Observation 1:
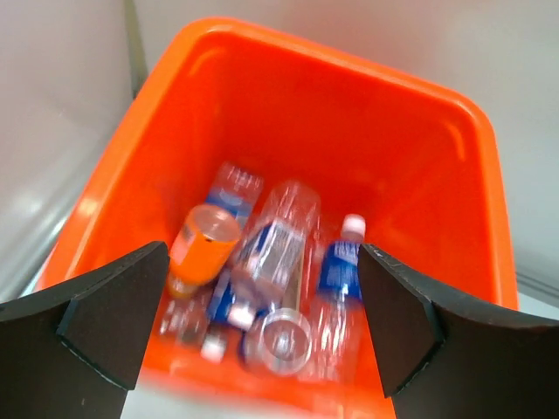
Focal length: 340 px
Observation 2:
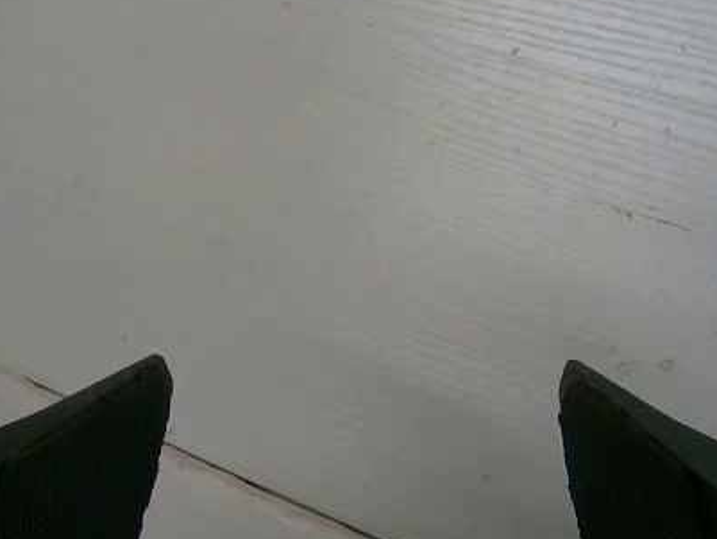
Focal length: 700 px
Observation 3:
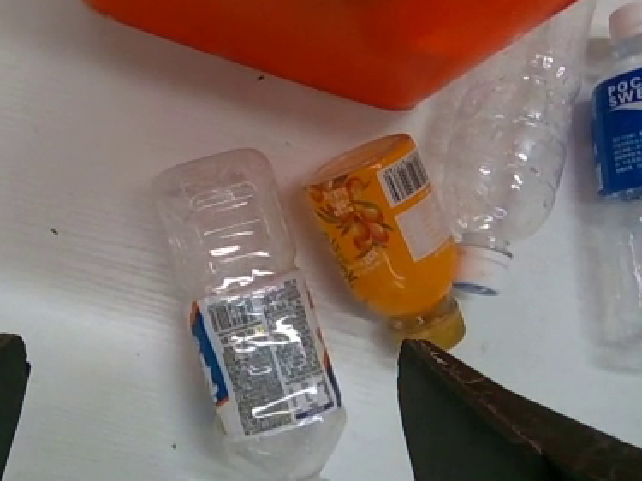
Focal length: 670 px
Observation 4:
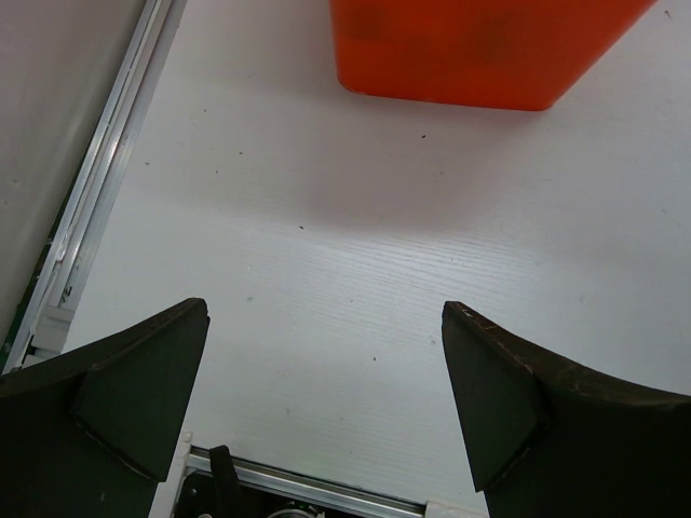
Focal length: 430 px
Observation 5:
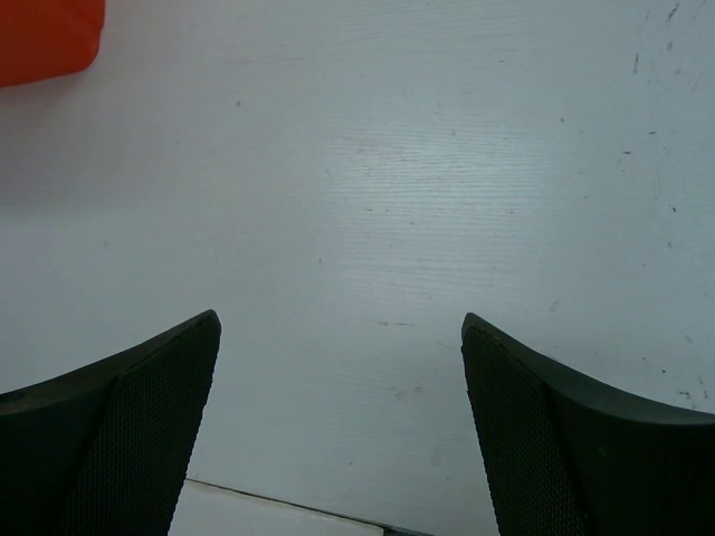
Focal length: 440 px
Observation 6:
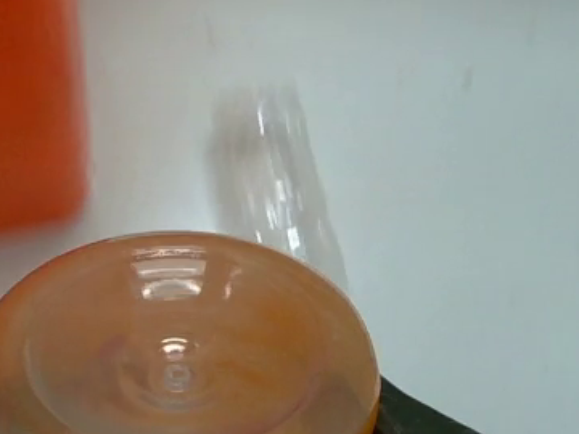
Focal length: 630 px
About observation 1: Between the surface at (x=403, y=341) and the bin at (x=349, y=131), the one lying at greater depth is the bin at (x=349, y=131).
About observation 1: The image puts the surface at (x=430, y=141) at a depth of 34.5 centimeters.
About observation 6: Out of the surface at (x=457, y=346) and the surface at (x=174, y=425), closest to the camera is the surface at (x=174, y=425).
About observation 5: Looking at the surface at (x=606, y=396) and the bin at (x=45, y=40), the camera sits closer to the surface at (x=606, y=396).
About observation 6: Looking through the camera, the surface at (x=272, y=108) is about 50.7 centimeters away.
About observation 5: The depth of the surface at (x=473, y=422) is 32.8 centimeters.
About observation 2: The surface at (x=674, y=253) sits 25.1 centimeters from the camera.
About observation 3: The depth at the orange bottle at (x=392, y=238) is 34.7 centimeters.
